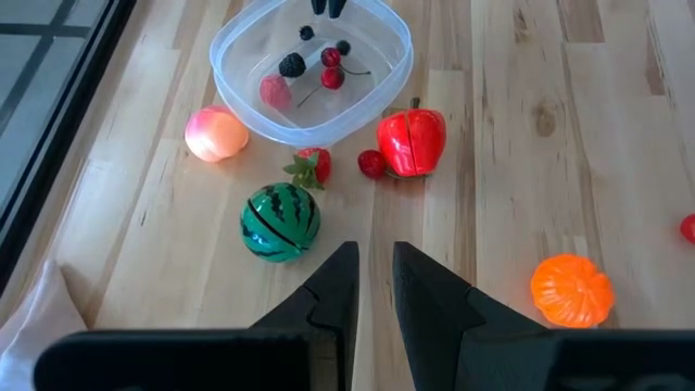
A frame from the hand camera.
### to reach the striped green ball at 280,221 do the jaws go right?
No

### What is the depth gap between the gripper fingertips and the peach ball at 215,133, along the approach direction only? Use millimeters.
210 mm

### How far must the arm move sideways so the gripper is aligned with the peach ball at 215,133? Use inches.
Left: 5.1 in

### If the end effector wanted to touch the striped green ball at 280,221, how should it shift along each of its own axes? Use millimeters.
Left: 60 mm; down: 45 mm; forward: 133 mm

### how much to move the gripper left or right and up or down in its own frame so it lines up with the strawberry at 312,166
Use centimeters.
Left: 4.3 cm; down: 2.1 cm

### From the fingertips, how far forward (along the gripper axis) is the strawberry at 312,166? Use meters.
0.195 m

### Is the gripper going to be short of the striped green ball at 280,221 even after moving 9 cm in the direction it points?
Yes

